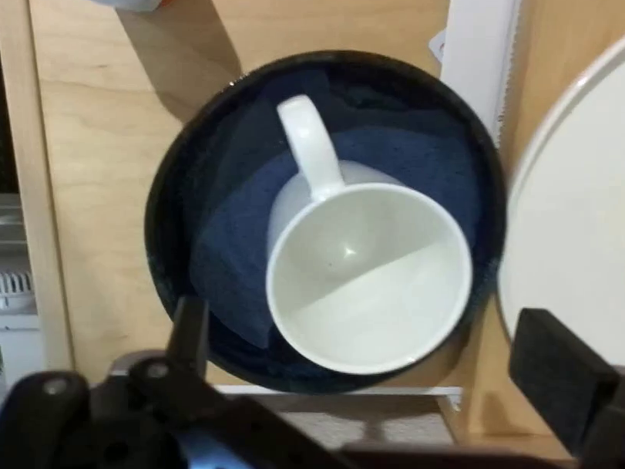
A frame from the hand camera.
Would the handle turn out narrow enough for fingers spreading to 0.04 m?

yes

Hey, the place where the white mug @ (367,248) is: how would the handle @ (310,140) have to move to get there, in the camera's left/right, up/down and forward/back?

right by 0.04 m, down by 0.05 m and forward by 0.07 m

